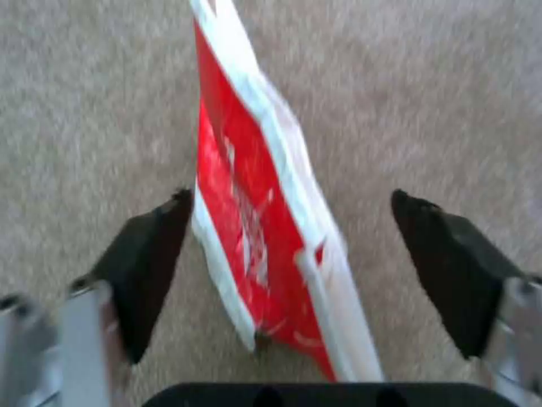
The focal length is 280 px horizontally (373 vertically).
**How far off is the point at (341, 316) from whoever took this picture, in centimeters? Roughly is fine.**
8 centimeters

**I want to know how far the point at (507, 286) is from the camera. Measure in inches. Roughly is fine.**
3 inches

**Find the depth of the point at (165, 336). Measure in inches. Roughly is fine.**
6 inches

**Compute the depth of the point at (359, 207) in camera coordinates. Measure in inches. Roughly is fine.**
7 inches

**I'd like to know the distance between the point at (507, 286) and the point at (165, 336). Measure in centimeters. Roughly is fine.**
15 centimeters

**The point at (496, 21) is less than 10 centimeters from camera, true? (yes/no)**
no

